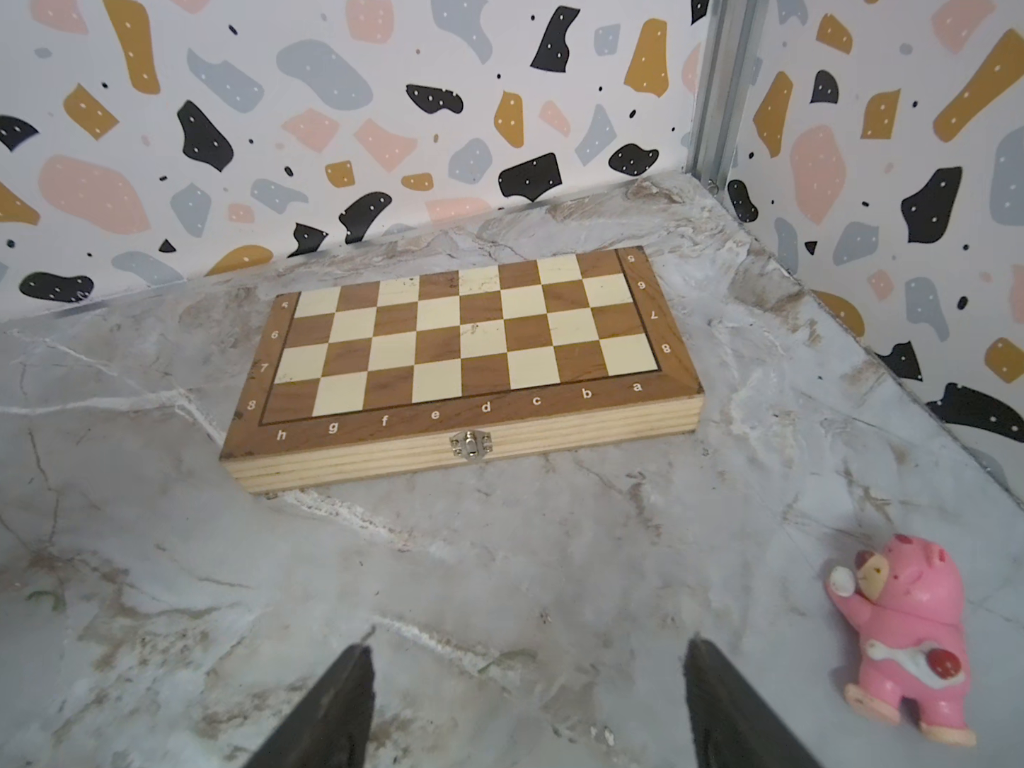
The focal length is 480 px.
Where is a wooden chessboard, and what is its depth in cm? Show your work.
Pixel: (537, 353)
Opposite edges: (240, 397), (680, 336)
Apparent size = √((680 - 240)² + (397 - 336)²) = 444 px
True size ≈ 23.8 cm
Depth = focal length × true size / apparent size = 480 × 23.8 / 444 = 25.7 cm
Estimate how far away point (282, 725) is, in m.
0.072
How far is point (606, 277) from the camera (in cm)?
29.3
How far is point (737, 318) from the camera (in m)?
0.308
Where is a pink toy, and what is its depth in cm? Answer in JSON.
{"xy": [905, 609], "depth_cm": 17.3}
